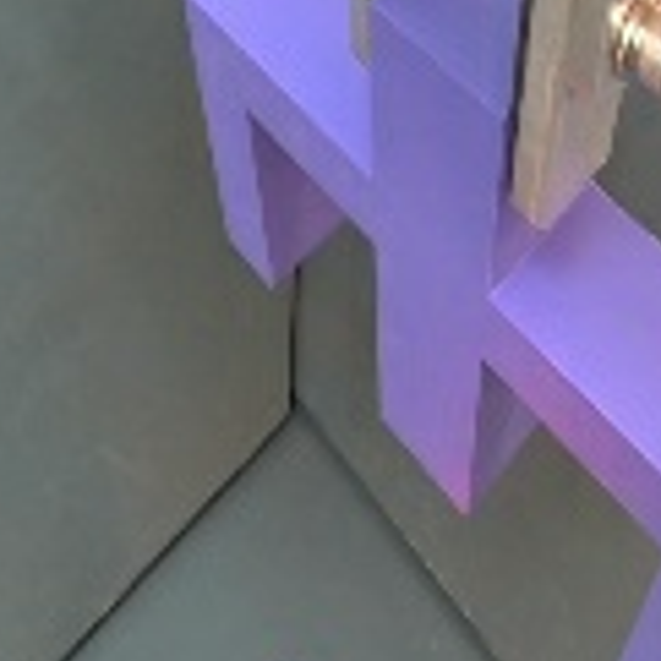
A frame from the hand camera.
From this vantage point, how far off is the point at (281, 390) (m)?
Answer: 0.423 meters.
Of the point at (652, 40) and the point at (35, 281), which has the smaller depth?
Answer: The point at (652, 40).
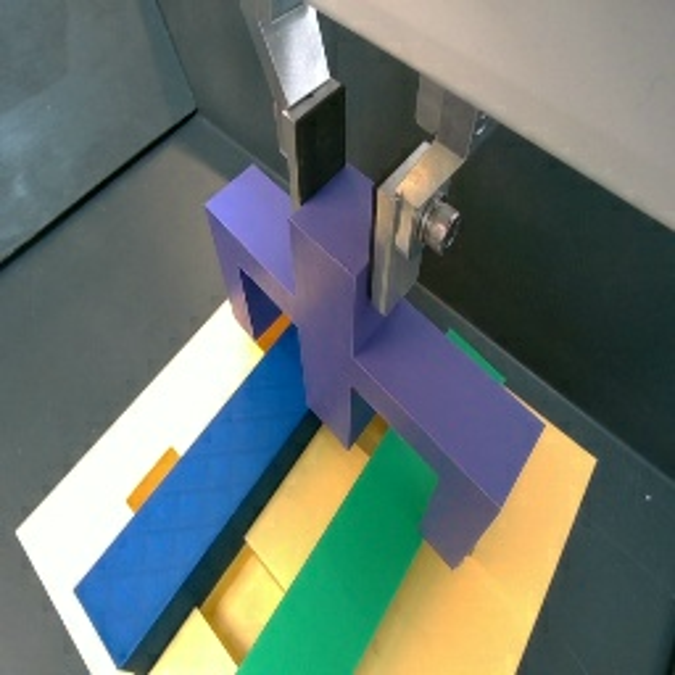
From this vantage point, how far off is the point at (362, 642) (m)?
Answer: 0.169 meters.
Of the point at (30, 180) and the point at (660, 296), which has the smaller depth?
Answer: The point at (660, 296).
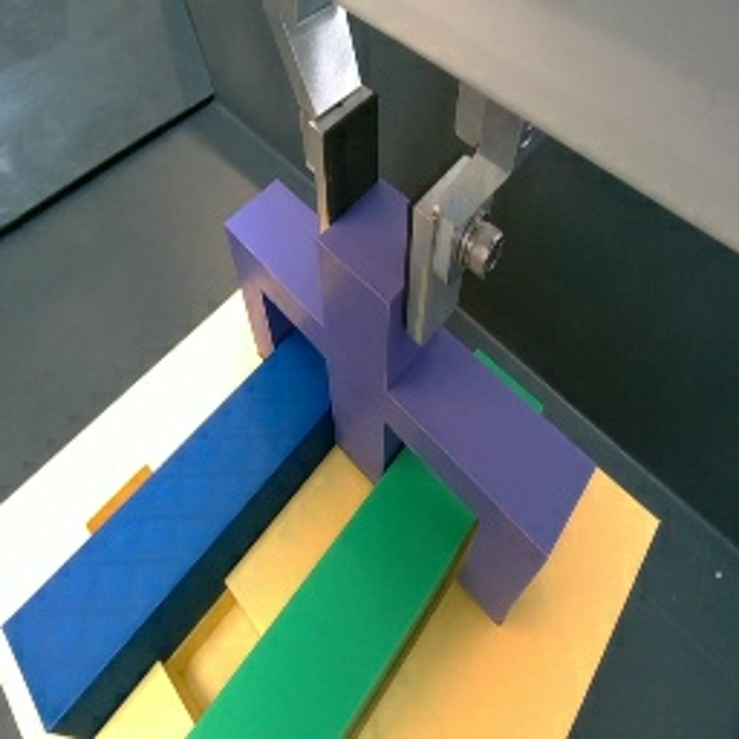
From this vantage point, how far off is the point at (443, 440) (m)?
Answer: 0.152 meters.
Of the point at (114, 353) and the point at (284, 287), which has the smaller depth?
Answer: The point at (284, 287).
